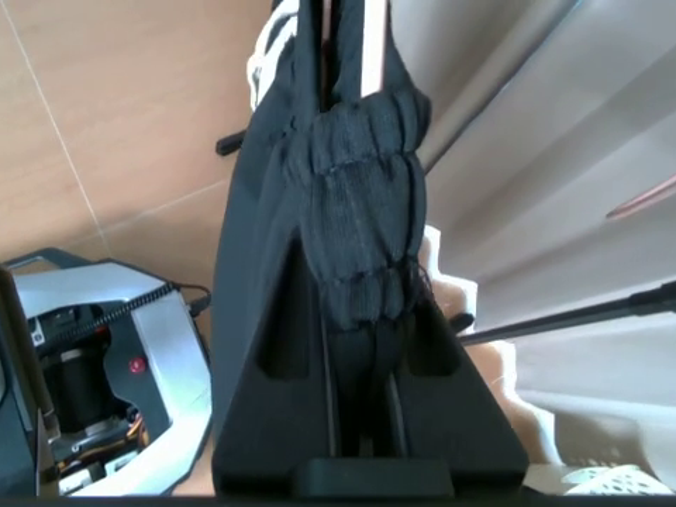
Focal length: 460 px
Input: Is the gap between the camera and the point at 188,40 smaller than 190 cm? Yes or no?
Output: Yes.
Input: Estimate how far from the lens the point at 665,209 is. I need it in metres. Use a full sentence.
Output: The camera sees the point at 665,209 at a depth of 0.706 m.
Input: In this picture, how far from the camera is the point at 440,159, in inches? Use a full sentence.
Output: The depth of the point at 440,159 is 40.4 in.
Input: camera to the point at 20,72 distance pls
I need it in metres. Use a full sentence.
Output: Along the camera's viewing axis, the point at 20,72 is 1.192 m out.
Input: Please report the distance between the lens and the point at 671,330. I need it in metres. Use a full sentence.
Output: In this image, the depth of the point at 671,330 is roughly 0.797 m.
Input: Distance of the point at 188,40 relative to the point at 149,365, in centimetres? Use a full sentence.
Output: The segment joining the point at 149,365 and the point at 188,40 has a length of 100.0 cm.
